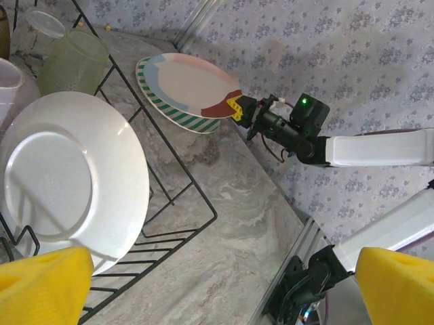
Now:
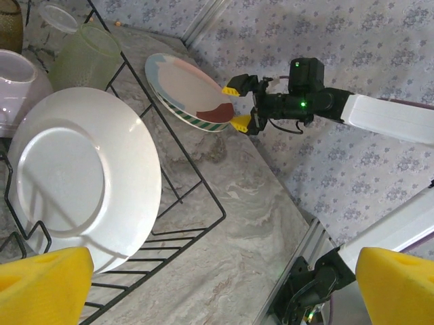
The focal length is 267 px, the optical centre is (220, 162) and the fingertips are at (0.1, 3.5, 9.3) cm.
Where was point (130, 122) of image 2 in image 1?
[118, 126]
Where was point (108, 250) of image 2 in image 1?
[98, 253]
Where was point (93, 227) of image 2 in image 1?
[82, 230]
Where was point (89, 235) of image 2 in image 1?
[77, 238]
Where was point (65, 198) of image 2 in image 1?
[53, 202]
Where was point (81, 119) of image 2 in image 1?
[68, 123]
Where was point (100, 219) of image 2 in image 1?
[88, 223]
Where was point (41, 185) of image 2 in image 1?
[29, 189]
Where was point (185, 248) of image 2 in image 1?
[176, 249]
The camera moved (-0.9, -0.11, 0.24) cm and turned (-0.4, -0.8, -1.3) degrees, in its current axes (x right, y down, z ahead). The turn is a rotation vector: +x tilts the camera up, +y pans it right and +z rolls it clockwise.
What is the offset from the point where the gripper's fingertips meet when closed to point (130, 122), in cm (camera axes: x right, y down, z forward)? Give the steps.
Same point in image 1: (118, 126)
Lens distortion: small
With the camera's turn undone = (118, 126) rotated by (0.4, 0.8, 1.3) degrees = (123, 122)
Disparity in x = 123 - 130 = -7 px, too small to triangulate
Estimated depth ~ 25.7 cm
Right of the camera = (x - centre x) * depth / focal length = (130 - 220) * 25.7 / 267 = -8.7 cm
Down from the camera = (y - centre y) * depth / focal length = (122 - 162) * 25.7 / 267 = -3.9 cm
Offset = (right, down, depth) - fingertips = (-8.7, -3.9, 25.7) - (0.1, 3.5, 9.3) = (-8.8, -7.4, 16.4) cm
Is that point where the fingertips would close? no
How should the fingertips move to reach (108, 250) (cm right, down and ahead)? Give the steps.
Same point in image 1: (98, 253)
Lens distortion: small
With the camera's turn undone = (98, 253) rotated by (0.4, 0.8, 1.3) degrees = (101, 248)
Disparity in x = 101 - 108 = -7 px, too small to triangulate
Estimated depth ~ 25.9 cm
Right of the camera = (x - centre x) * depth / focal length = (108 - 220) * 25.9 / 267 = -10.9 cm
Down from the camera = (y - centre y) * depth / focal length = (250 - 162) * 25.9 / 267 = 8.5 cm
Offset = (right, down, depth) - fingertips = (-10.9, 8.5, 25.9) - (0.1, 3.5, 9.3) = (-11.0, 5.0, 16.6) cm
Is that point where the fingertips would close? no
